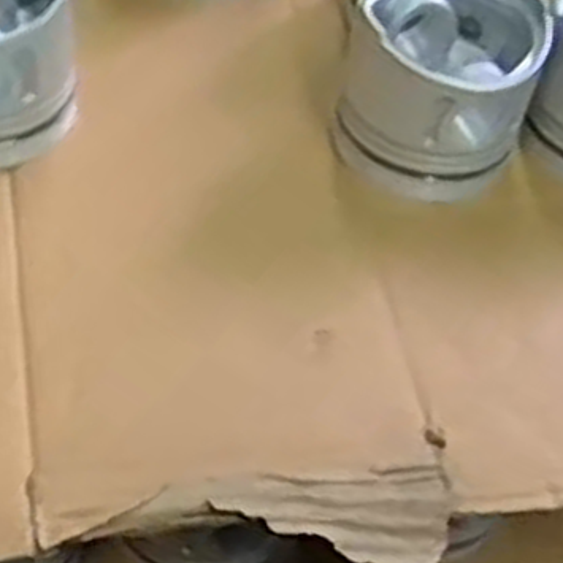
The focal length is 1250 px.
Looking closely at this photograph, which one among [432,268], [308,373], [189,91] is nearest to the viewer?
[308,373]

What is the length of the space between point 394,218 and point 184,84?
6.08 inches

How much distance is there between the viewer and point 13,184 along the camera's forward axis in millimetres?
681

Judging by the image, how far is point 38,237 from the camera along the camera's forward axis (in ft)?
2.166

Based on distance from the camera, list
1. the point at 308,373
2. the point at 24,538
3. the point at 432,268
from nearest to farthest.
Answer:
the point at 24,538 → the point at 308,373 → the point at 432,268

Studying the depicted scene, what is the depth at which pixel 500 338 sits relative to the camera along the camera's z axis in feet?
2.126

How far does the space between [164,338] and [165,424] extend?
0.190 feet

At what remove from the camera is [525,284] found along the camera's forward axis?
0.679 meters

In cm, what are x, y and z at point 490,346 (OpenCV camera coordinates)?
(10.7, 3.3, 64.3)

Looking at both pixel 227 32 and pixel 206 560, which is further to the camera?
pixel 227 32

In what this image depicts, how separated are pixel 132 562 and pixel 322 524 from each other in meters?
0.121

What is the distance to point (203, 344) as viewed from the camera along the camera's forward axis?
615 millimetres

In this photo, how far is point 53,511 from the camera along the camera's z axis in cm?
53.7

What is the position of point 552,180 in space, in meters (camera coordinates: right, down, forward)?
(0.153, -0.057, 0.714)

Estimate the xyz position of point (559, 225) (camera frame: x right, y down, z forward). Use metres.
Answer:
(0.156, -0.031, 0.711)

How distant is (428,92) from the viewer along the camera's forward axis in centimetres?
65.2

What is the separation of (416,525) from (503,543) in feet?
0.442

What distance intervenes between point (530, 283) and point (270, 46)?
0.238m

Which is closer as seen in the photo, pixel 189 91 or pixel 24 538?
pixel 24 538

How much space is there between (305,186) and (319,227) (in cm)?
3.6

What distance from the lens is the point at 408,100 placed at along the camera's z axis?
0.659m

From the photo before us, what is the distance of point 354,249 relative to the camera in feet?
2.204

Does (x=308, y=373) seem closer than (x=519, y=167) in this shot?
Yes
